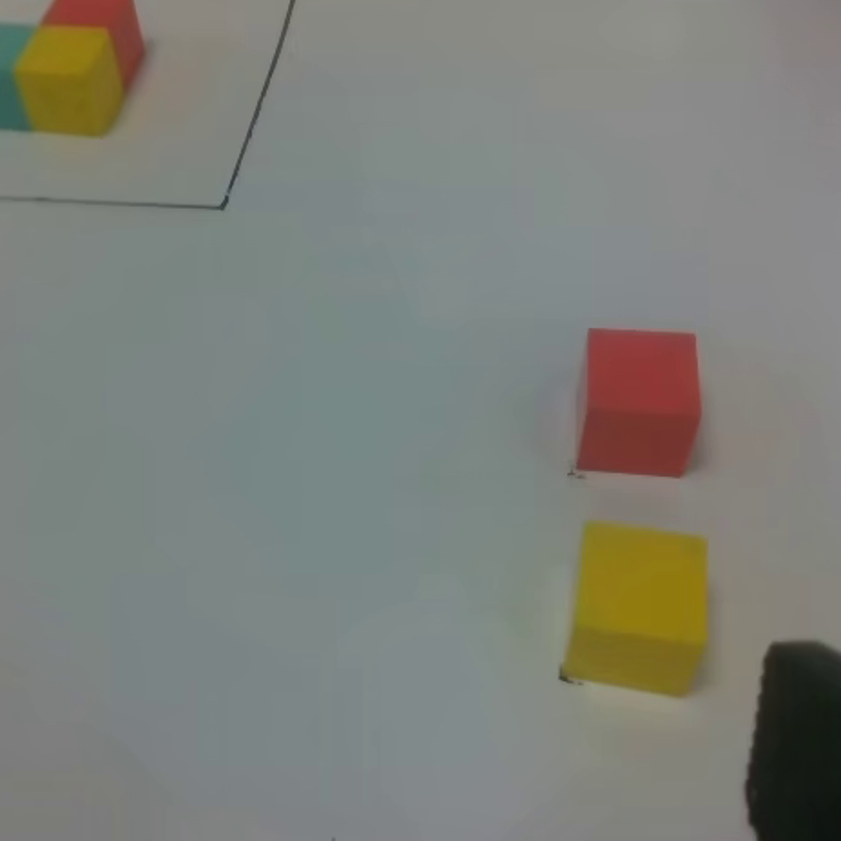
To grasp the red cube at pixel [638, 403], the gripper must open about 41 mm.
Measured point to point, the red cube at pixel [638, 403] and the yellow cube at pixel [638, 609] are 86 mm apart.
